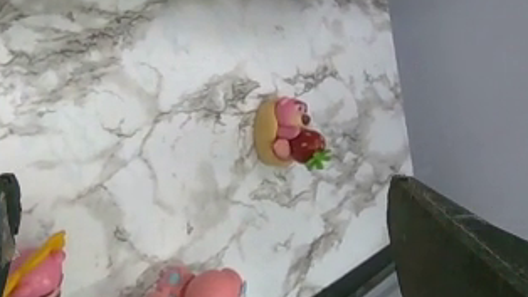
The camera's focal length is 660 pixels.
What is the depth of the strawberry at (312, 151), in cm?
58.0
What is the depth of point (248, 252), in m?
0.56
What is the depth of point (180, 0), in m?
0.52
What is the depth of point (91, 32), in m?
0.45
